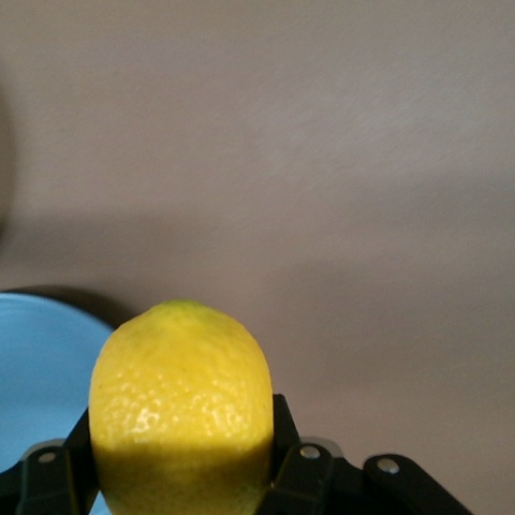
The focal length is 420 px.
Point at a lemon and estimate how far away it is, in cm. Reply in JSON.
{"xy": [179, 401], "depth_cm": 10.5}
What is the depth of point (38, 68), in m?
0.23
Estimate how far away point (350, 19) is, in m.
0.23
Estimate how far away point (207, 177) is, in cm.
24.5
